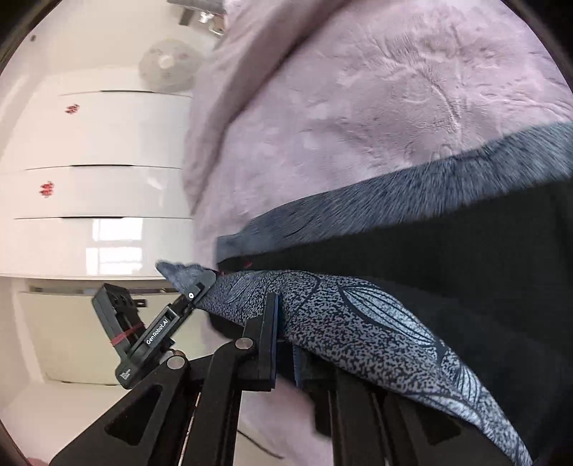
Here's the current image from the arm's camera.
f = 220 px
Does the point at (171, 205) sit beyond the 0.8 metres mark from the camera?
yes
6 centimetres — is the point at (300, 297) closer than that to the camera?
no
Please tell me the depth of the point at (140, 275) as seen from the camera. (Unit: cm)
Close to 117.2 centimetres.
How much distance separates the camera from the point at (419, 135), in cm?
About 10.2 centimetres.
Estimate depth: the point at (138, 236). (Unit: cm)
Around 117.7 centimetres.
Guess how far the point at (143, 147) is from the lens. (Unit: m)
1.207 metres from the camera.
